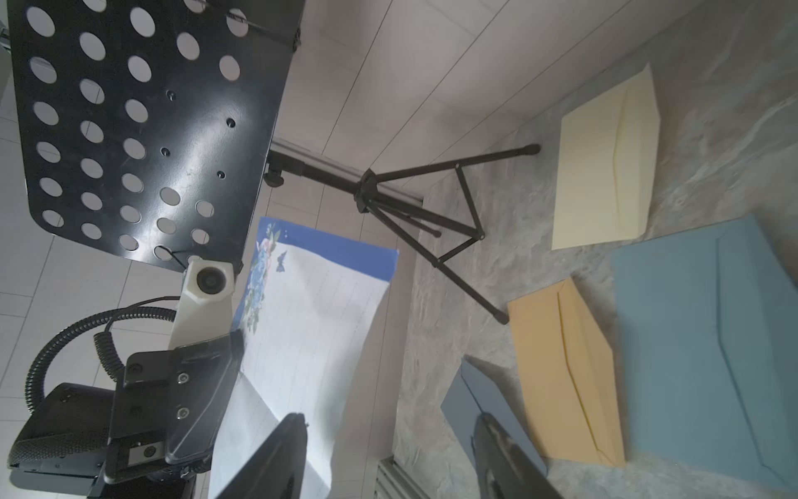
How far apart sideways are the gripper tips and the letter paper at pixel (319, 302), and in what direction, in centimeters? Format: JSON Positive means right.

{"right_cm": -3.1}

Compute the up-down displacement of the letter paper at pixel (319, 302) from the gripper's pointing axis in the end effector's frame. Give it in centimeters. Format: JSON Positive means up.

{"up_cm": 1.9}

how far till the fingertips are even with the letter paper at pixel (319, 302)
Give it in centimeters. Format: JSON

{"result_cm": 4.0}

